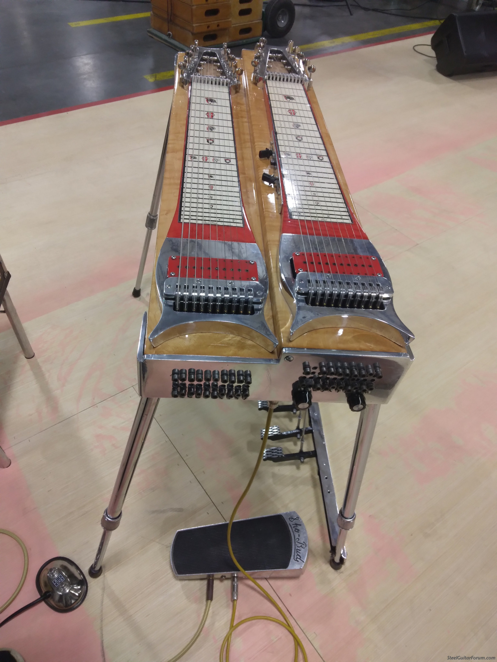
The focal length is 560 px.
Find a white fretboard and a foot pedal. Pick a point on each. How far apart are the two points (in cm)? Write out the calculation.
White fretboard: at (210, 158), depth: about 113.2 cm
Foot pedal: at (248, 547), depth: about 115.8 cm
Offset in the image plane: about 80.1 cm
Depth offset = 115.8 - 113.2 = 2.6 cm
Distance = sqrt(offset in the image plane^2 + depth offset^2) = sqrt(80.1^2 + 2.6^2) = 80.1 cm
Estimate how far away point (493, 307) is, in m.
1.72
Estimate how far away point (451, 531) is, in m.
1.25
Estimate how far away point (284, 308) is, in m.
0.92
